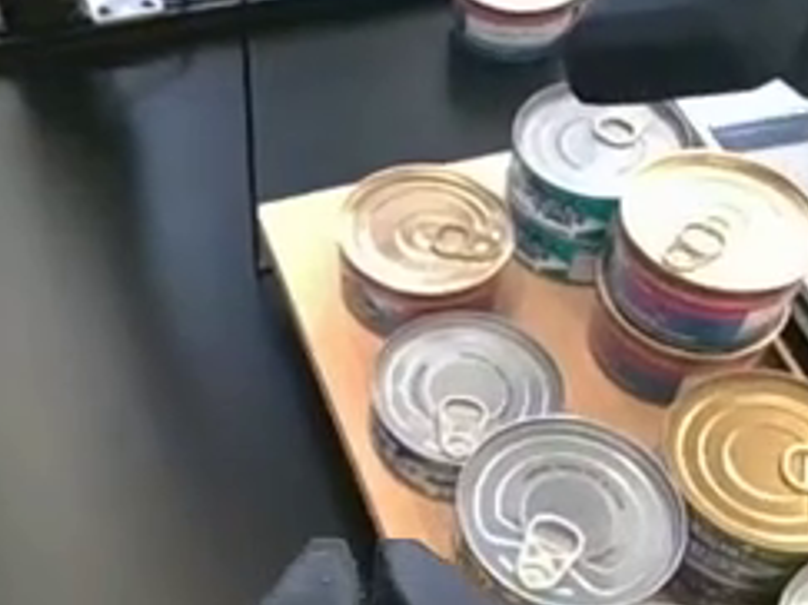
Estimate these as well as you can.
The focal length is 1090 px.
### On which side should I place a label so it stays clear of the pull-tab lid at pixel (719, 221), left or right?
left

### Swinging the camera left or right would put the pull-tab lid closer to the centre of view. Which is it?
right

